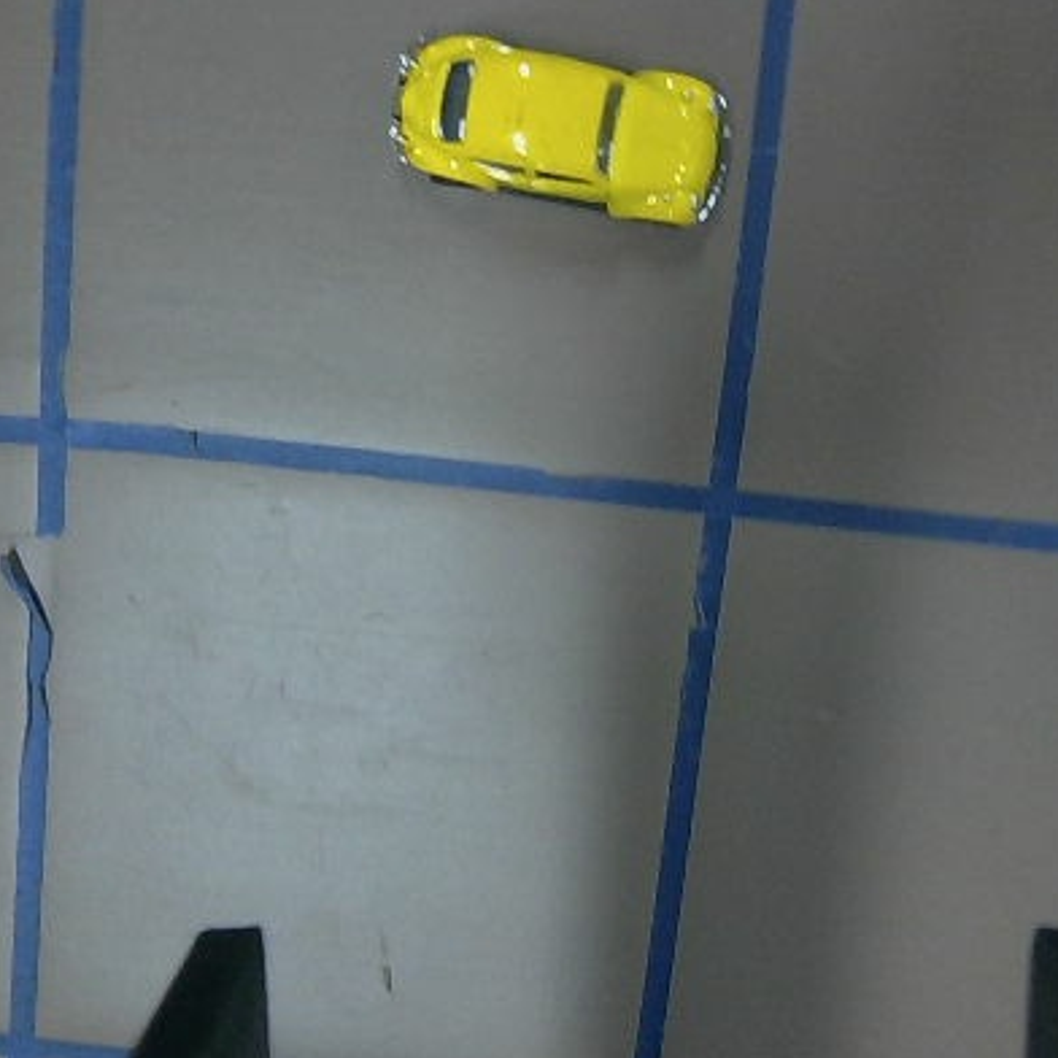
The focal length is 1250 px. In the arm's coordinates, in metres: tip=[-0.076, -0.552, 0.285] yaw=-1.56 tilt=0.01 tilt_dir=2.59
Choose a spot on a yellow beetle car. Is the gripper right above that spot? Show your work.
Yellow beetle car: at (495, 114)
Where the gripper would land: (580, 580)
Error right in the picture ~ -0.026 m
Error up in the picture ~ 0.156 m
Picture right, in the arm's axes = (cos(yaw), sin(yaw)) = (cos(-1.56), sin(-1.56)) = (0.011, -1.000)
Picture up, in the arm's axes = (-sin(yaw), cos(yaw)) = (1.000, 0.011)
Move = error right * picture right + error up * picture up = -0.026 * (0.011, -1.000) + 0.156 * (1.000, 0.011) = (0.156, 0.028) m
Target = tip + move = (-0.076, -0.552) + (0.156, 0.028) = (0.080, -0.524) m
Distance to move = sqrt(0.156**2 + 0.028**2) = 0.158 m
Lined up (within 0.02 m)? 0.158 >= 0.02, so no
